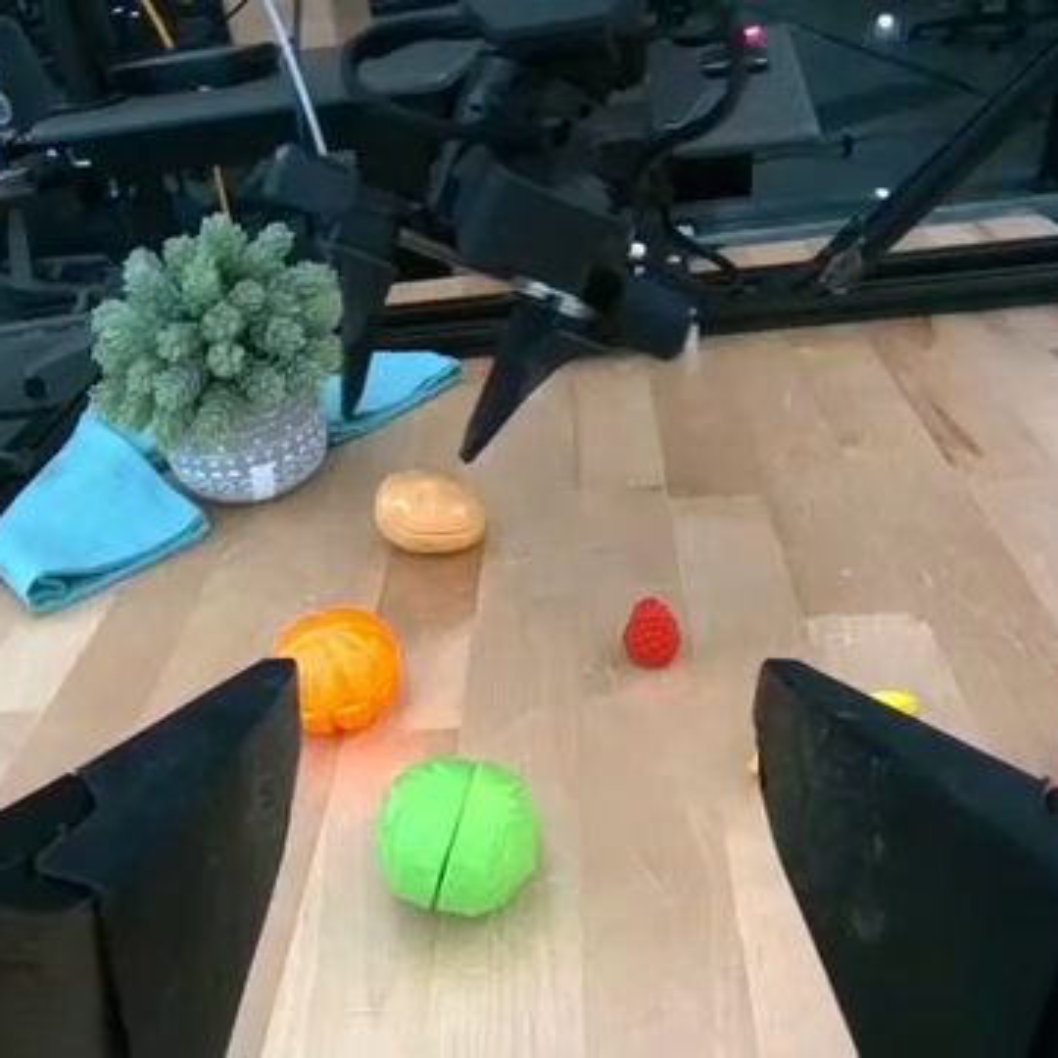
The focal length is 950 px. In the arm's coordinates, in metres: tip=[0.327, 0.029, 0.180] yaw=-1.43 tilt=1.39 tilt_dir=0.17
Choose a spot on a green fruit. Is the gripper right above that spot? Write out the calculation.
Green fruit: at (459, 833)
Where the gripper would land: below the image
Gap right in the image ~ -0.028 m
Gap up in the image ~ 0.115 m
Image right, in the arm's axes = (cos(yaw), sin(yaw)) = (cos(-1.43), sin(-1.43)) = (0.140, -0.990)
Image up, in the arm's axes = (-sin(yaw), cos(yaw)) = (0.990, 0.140)
Move = gap right * image right + gap up * image up = -0.028 * (0.140, -0.990) + 0.115 * (0.990, 0.140) = (0.110, 0.044) m
New position = tip + move = (0.327, 0.029) + (0.110, 0.044) = (0.437, 0.073) m
Distance to move = sqrt(0.110**2 + 0.044**2) = 0.118 m
Lined up (within 0.02 m)? 0.118 >= 0.02, so no
